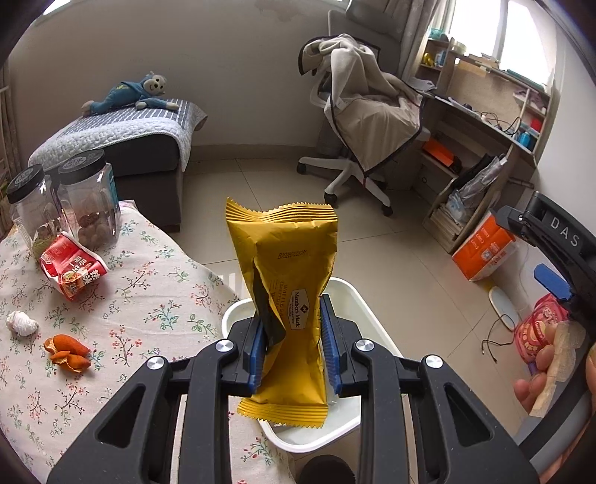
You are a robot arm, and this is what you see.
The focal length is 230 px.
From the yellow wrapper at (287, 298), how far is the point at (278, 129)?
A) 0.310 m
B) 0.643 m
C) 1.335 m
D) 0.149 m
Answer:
C)
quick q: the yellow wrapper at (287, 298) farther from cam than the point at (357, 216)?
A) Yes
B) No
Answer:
B)
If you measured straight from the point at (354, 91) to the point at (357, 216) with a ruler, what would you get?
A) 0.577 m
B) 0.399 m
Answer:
A)
